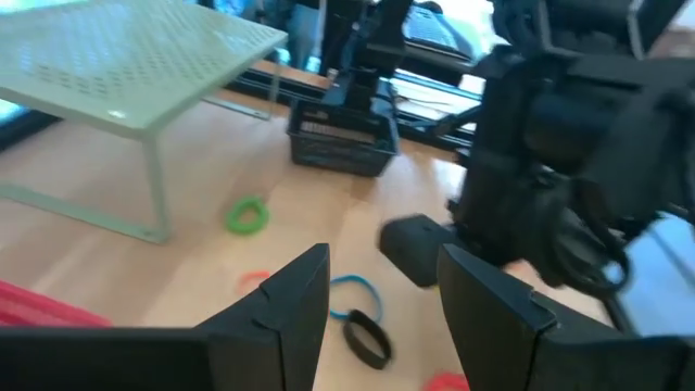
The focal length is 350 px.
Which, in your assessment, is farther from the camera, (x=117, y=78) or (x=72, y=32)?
(x=72, y=32)

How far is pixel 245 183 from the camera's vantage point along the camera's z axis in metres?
0.44

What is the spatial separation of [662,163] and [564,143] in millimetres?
43

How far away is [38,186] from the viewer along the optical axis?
1.177ft

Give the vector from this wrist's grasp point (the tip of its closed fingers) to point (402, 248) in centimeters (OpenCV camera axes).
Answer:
(2.6, 1.5, 13.7)

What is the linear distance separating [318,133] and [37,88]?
34.4 centimetres

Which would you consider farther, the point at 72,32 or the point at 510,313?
the point at 72,32

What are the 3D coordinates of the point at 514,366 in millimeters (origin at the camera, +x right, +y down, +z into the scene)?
(31, 31, 65)

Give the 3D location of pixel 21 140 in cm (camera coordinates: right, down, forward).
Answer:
(-38.0, -6.7, 40.1)

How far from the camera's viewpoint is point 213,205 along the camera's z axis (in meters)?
0.40

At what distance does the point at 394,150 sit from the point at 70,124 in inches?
16.60

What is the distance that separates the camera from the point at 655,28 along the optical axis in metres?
0.47

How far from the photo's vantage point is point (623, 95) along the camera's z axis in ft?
0.54

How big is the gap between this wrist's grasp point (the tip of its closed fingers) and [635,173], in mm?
142

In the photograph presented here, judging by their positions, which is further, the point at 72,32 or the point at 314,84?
the point at 314,84

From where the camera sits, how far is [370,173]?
0.50m

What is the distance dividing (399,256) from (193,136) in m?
0.37

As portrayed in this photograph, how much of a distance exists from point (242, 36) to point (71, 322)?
35.7 cm

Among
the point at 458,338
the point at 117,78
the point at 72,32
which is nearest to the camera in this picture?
the point at 458,338

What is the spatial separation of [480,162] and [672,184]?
0.10 meters

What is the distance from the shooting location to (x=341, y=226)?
419 mm

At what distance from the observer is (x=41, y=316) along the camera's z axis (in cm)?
22.3

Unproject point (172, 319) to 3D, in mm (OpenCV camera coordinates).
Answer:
(-147, 99, 288)

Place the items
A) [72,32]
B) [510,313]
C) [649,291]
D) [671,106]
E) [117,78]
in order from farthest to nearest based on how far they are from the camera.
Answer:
[649,291] > [72,32] > [117,78] > [671,106] > [510,313]

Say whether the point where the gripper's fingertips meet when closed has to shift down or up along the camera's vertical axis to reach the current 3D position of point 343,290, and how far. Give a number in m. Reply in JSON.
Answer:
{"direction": "down", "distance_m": 0.072}

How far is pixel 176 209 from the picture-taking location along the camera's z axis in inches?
14.97

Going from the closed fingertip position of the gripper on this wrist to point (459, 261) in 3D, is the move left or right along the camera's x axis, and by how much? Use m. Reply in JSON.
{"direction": "right", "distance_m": 0.018}
